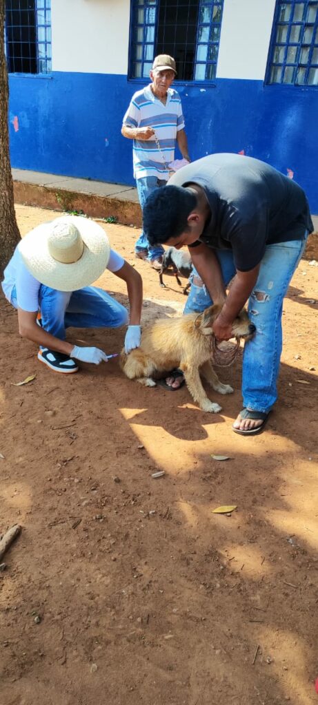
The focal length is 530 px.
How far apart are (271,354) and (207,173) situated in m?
1.24

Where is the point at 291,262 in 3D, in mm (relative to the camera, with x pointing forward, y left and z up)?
(3176, -793, 539)

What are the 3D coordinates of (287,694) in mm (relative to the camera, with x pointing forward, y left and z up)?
(2006, -485, -1295)

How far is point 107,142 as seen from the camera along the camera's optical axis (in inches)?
381

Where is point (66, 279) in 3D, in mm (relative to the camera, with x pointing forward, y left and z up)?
(3520, 613, 487)

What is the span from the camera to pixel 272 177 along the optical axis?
2896mm

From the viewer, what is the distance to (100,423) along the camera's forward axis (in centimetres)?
357

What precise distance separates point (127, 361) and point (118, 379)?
0.16 metres

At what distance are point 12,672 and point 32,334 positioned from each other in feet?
7.59

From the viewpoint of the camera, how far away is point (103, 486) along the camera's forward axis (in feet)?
9.85

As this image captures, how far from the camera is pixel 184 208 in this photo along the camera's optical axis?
8.21 feet

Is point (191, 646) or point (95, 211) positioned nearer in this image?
point (191, 646)

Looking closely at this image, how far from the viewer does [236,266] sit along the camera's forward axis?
9.24 ft

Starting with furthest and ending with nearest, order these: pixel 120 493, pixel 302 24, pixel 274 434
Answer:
pixel 302 24
pixel 274 434
pixel 120 493

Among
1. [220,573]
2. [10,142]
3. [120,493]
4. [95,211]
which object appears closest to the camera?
[220,573]

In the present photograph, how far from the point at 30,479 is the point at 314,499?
1.61m

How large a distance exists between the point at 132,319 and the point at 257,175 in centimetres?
177

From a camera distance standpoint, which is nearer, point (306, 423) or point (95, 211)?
point (306, 423)

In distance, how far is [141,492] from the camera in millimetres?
2971

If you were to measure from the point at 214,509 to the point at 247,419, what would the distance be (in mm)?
836

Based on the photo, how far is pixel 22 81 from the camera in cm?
1045

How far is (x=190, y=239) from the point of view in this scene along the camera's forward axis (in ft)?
8.80

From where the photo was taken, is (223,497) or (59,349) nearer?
(223,497)
